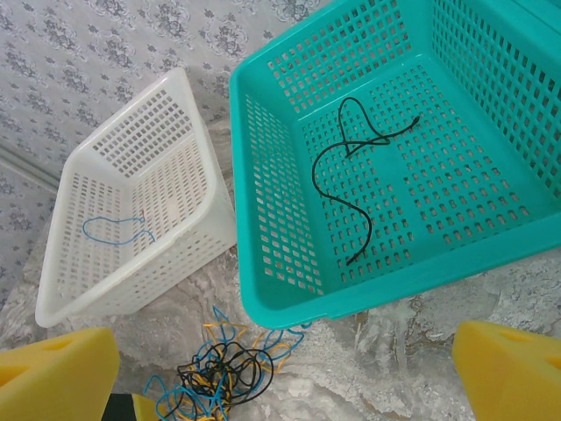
* **the teal basket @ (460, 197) sideways correction:** Right 163 mm
* **TCP to the teal basket along tool axis:** 216 mm
